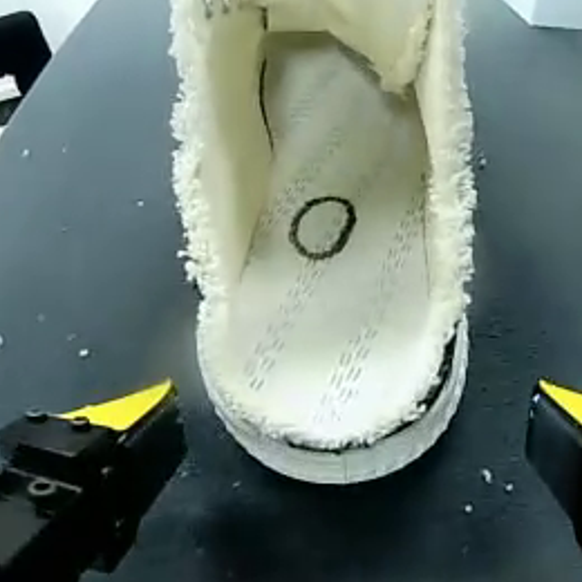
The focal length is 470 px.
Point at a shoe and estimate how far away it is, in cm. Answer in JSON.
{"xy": [316, 144], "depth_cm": 20.6}
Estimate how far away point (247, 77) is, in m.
0.179
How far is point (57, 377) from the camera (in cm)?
13.5
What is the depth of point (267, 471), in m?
0.122
